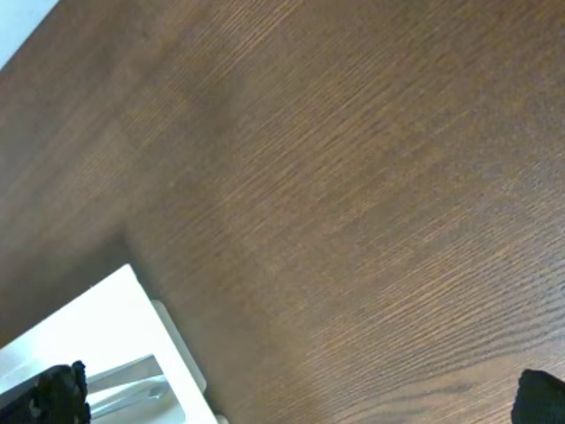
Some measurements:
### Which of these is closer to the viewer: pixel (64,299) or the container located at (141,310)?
the container located at (141,310)

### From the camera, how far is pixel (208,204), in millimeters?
344 millimeters

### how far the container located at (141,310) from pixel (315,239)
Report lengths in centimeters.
13.0 centimeters

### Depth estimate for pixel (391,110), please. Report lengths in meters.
0.294 meters

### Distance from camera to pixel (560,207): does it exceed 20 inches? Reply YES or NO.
NO

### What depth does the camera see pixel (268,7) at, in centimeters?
31.8 centimeters

